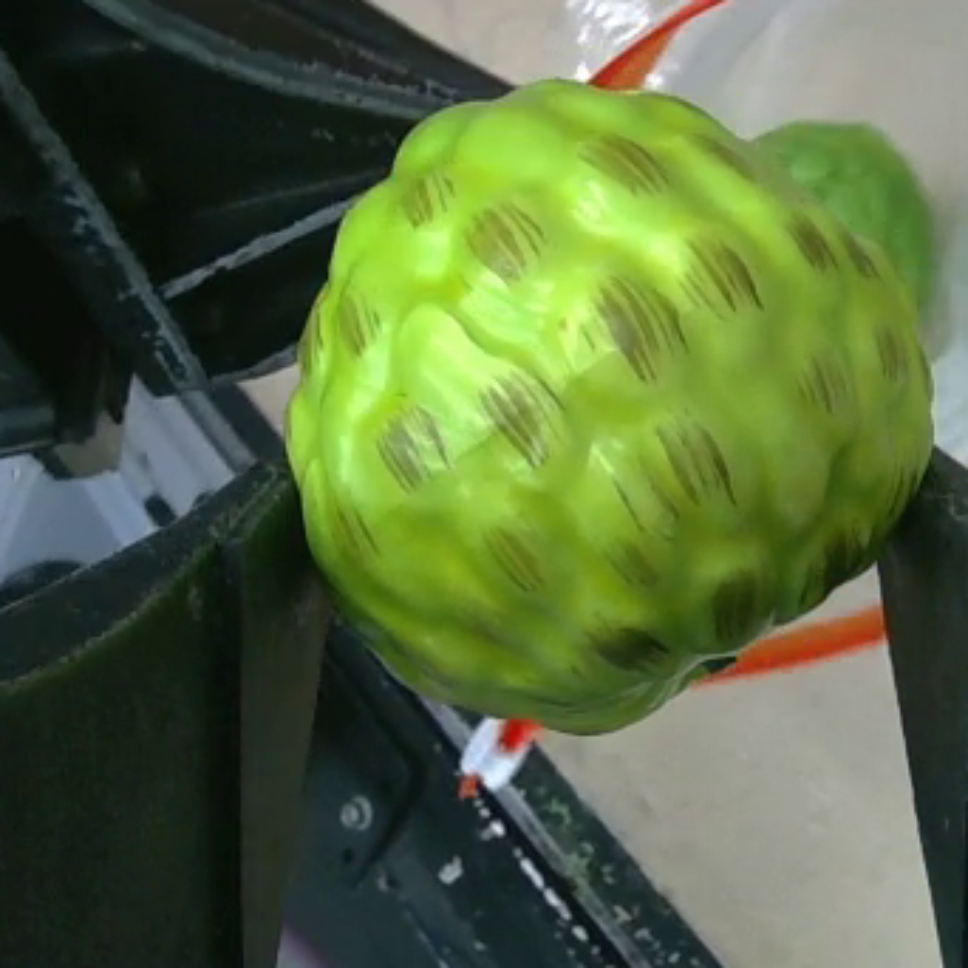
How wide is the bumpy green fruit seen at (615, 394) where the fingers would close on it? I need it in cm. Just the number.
6.9

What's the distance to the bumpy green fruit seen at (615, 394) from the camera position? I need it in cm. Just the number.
10.0

